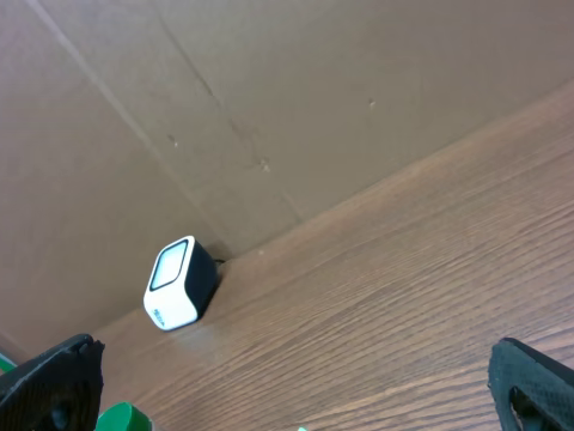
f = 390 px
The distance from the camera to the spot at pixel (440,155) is 56.6 cm.
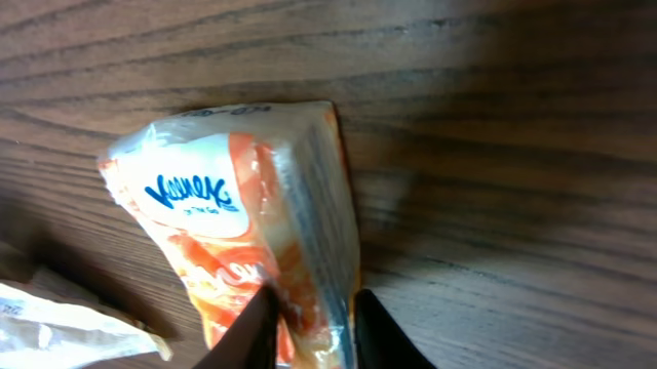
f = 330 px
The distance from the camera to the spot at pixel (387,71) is 6.6 cm.
